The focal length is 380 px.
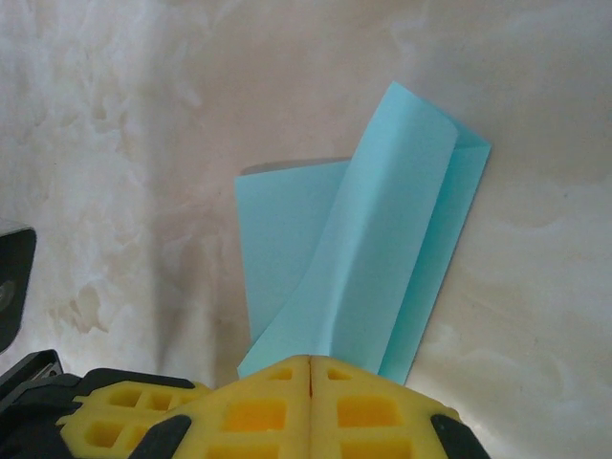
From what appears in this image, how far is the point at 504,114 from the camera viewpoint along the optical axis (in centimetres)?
8.0

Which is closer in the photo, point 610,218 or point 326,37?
point 610,218

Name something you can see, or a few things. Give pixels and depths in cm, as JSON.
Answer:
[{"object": "marbled table", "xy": [116, 143], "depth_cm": 17.5}]

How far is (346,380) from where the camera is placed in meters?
0.08

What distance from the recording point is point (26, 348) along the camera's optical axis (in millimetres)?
283

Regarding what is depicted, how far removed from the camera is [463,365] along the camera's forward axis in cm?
9.1

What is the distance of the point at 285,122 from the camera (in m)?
0.12

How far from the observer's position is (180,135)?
14.6 centimetres

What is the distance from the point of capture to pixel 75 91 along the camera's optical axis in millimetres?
193

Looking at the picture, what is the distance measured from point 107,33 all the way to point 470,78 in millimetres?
163

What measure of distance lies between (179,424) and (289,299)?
0.203 ft

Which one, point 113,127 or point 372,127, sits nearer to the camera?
point 372,127

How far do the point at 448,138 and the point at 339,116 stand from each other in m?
0.03

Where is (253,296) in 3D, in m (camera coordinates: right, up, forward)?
(-0.018, -0.022, 0.131)

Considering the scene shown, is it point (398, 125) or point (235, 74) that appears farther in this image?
point (235, 74)

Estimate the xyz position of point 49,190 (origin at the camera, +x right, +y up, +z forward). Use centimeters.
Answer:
(-15.6, 2.6, 22.6)

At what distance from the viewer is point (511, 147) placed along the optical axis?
8.0 centimetres
